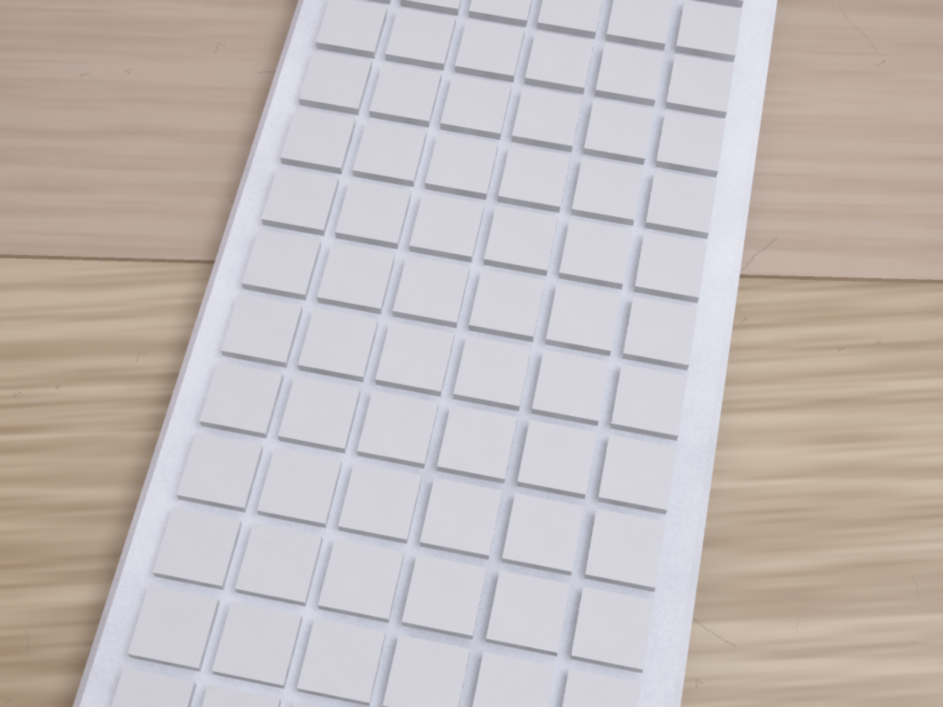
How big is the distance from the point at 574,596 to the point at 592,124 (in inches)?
5.01

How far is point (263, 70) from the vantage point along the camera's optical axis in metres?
0.428

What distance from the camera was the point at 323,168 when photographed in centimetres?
39.6

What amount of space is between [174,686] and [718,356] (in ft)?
0.490

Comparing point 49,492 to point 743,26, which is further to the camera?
point 743,26

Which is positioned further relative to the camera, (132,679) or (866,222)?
(866,222)

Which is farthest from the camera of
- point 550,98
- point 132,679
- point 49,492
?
point 550,98

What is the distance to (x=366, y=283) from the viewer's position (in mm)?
378

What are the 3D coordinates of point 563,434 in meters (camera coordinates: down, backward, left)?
(0.019, -0.361, -0.022)

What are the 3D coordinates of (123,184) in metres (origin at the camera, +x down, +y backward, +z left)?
(-0.045, -0.410, 0.093)

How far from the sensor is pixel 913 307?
399mm

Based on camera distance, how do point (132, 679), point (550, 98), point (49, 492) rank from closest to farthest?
point (132, 679) → point (49, 492) → point (550, 98)

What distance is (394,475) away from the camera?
355 millimetres

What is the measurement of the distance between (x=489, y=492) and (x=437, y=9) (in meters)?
0.143

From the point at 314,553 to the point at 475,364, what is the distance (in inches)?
2.38

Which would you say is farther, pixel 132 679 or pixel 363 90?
pixel 363 90

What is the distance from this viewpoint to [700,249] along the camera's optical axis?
384 mm

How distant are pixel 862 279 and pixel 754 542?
8.0 centimetres

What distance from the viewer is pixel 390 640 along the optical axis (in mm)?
340

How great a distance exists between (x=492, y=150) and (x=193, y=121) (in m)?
0.085

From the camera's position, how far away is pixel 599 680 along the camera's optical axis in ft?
1.096

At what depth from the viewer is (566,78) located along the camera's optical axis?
0.408 metres

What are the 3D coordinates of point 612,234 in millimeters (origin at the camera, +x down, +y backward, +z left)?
(-30, -386, -36)
